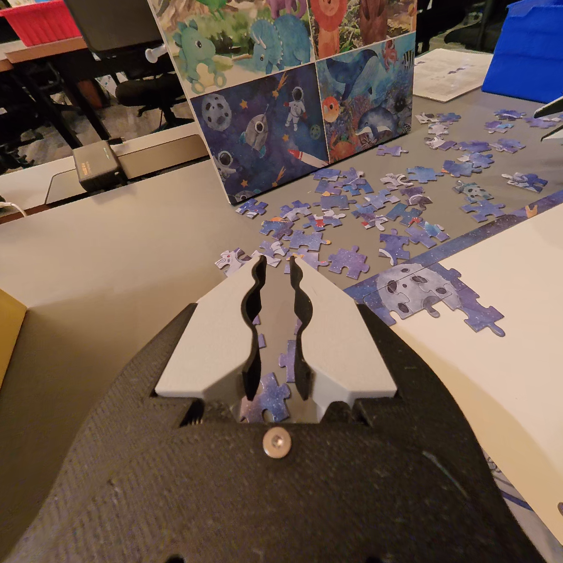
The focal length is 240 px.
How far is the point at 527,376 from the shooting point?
0.153 m

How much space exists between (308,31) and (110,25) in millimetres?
190

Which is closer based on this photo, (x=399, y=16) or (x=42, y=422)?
(x=42, y=422)

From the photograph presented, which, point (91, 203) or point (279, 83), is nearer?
point (279, 83)

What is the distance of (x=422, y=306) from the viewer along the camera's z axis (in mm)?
190

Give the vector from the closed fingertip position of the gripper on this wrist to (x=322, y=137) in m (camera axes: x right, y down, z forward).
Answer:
(0.054, -0.173, 0.155)

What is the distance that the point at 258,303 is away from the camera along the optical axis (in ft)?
0.363

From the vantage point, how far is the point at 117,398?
0.062 m

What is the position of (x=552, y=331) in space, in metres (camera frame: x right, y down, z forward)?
(0.192, 0.036, 0.167)

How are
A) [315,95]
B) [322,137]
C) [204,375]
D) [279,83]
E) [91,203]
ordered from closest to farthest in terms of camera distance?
[204,375], [279,83], [315,95], [322,137], [91,203]

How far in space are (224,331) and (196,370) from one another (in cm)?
1.7

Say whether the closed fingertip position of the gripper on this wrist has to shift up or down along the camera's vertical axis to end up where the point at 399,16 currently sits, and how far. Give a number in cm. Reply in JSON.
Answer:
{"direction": "up", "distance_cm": 30.3}

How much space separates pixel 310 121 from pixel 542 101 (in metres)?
0.393

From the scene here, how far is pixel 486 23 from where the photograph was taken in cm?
146.7

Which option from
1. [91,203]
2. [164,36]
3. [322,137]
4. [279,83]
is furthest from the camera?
[91,203]

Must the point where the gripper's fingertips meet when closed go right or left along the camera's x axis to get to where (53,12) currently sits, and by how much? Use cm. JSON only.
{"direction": "left", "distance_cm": 94.2}

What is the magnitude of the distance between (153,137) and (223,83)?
0.299 metres

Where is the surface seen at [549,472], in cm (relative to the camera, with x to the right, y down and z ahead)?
(14.2, 10.1, 12.6)

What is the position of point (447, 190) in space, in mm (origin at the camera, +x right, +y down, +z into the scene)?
(192, -105, 274)

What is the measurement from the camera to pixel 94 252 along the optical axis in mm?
273

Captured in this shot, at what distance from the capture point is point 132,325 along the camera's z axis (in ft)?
0.684

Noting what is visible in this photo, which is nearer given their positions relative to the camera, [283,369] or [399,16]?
[283,369]

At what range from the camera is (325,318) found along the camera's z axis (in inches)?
3.48

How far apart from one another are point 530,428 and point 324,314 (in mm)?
154

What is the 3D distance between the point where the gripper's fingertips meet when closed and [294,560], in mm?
130

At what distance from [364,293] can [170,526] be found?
18.9 cm

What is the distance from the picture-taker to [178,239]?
272mm
